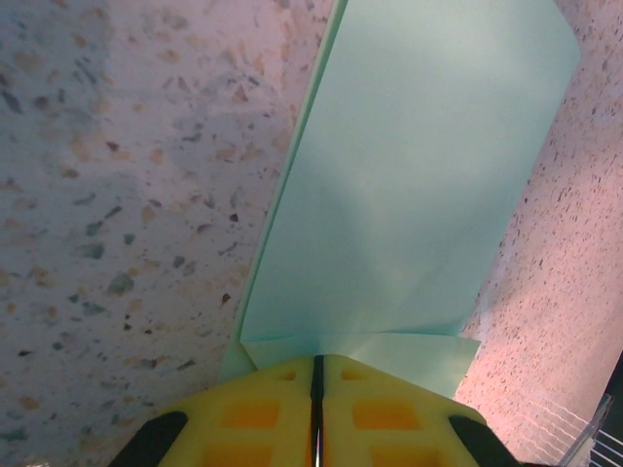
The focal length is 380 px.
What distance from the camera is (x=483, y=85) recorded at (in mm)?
99

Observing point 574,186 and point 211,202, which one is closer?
point 211,202

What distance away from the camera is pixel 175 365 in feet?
0.225

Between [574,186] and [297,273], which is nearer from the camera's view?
[297,273]

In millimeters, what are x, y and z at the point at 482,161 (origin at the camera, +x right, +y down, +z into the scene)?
(50, -21, 111)

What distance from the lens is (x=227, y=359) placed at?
7.6cm

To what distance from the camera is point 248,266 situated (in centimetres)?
7.2

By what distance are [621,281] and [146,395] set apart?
1.272 ft

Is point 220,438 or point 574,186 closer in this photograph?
point 220,438

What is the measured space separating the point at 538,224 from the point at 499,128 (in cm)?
6.6

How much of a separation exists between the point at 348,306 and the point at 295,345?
0.017 meters

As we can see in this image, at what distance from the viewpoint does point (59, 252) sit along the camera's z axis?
0.168ft

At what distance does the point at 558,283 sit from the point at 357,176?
17.8cm

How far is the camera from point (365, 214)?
3.41 inches

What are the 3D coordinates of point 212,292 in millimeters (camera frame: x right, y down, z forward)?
(-18, 11, 69)

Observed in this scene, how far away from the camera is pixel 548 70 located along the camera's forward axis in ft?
0.392

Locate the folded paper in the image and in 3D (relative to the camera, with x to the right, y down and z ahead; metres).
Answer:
(419,175), at (0.027, -0.014, 0.094)

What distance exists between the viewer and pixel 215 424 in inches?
2.39
